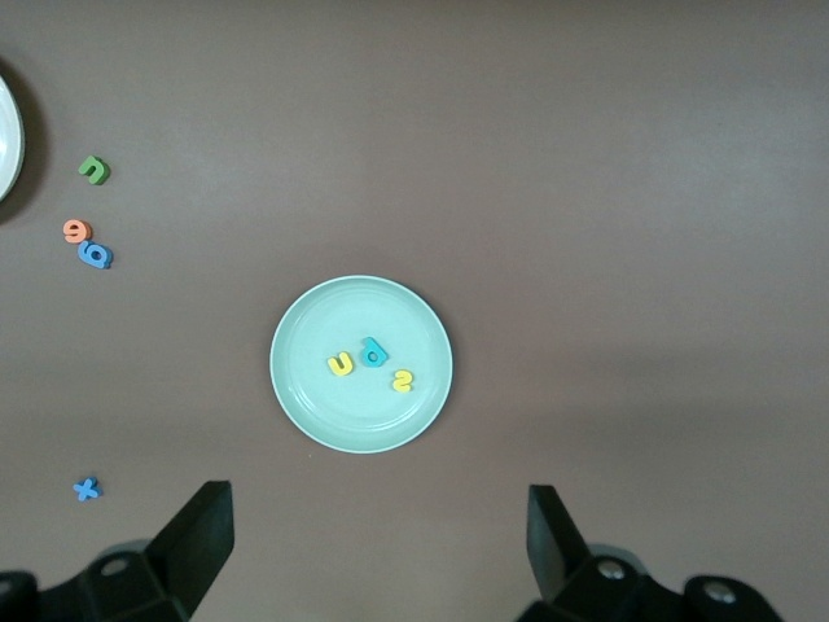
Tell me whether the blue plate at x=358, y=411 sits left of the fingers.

yes

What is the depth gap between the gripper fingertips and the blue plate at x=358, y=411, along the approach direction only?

40.1 centimetres

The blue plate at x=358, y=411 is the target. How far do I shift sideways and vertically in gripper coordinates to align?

5.4 centimetres to the left, then 9.9 centimetres down

